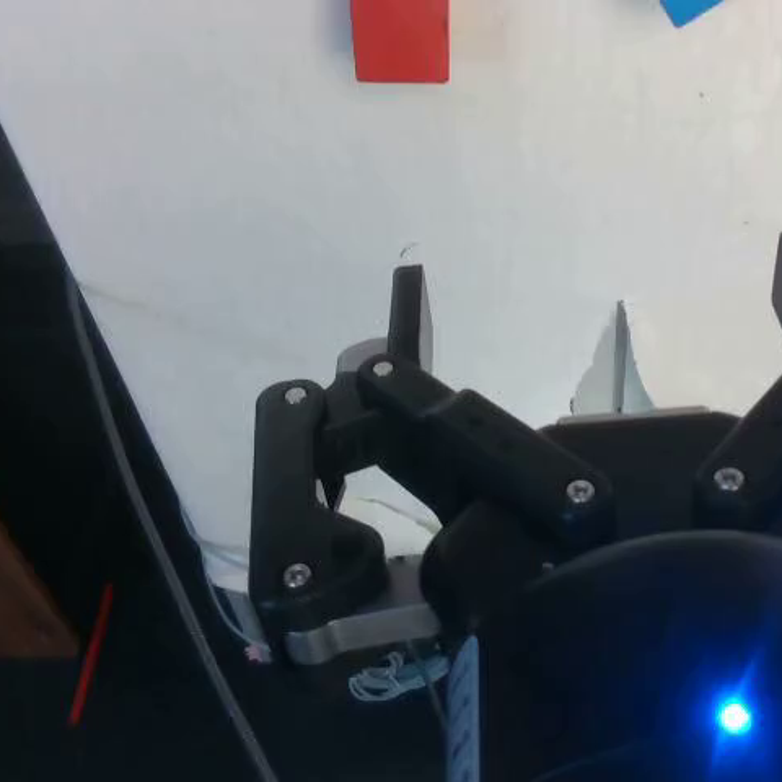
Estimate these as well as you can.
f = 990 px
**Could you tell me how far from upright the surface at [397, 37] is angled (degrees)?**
88 deg

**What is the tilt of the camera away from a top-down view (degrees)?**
47 deg

